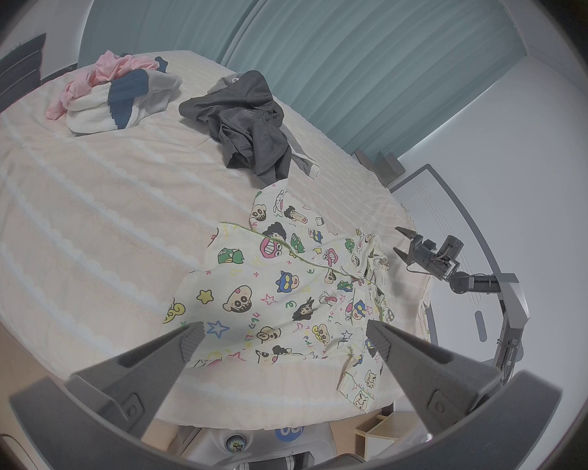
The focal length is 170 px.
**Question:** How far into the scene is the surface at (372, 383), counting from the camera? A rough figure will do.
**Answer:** Roughly 31 centimeters.

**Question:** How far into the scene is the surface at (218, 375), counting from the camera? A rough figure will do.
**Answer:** Roughly 17 centimeters.

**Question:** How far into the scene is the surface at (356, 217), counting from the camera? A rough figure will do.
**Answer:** Roughly 68 centimeters.

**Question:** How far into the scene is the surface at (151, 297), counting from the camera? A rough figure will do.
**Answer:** Roughly 17 centimeters.

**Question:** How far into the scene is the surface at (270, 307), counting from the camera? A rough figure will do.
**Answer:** Roughly 26 centimeters.

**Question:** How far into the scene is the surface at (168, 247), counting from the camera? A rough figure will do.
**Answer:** Roughly 21 centimeters.

